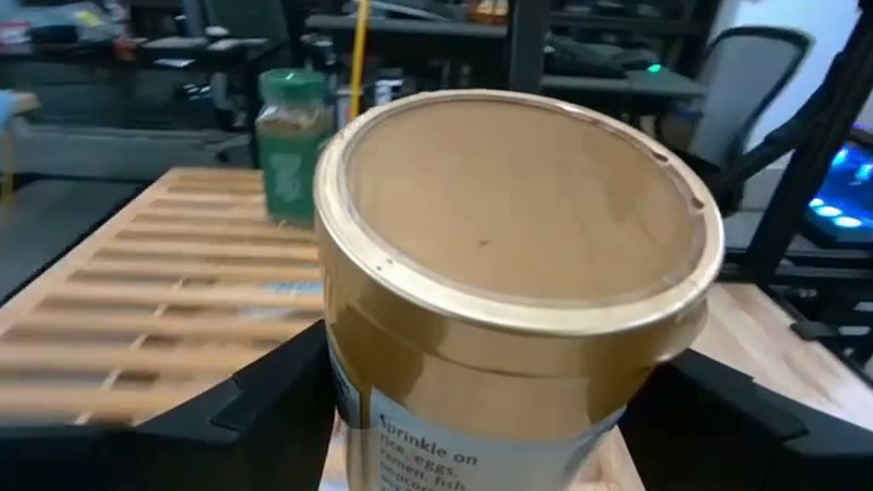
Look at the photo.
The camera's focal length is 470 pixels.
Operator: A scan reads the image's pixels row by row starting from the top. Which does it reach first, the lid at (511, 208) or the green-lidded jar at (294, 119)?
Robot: the green-lidded jar
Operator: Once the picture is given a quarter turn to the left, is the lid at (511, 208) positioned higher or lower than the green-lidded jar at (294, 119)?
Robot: higher
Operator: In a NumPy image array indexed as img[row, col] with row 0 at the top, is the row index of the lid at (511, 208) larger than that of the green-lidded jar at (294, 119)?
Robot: yes
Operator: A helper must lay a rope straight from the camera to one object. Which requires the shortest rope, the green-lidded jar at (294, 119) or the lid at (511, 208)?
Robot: the lid
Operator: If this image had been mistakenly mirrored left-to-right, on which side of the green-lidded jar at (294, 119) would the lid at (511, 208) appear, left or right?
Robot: left
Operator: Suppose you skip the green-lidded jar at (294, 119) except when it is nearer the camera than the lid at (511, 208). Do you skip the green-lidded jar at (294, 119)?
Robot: yes
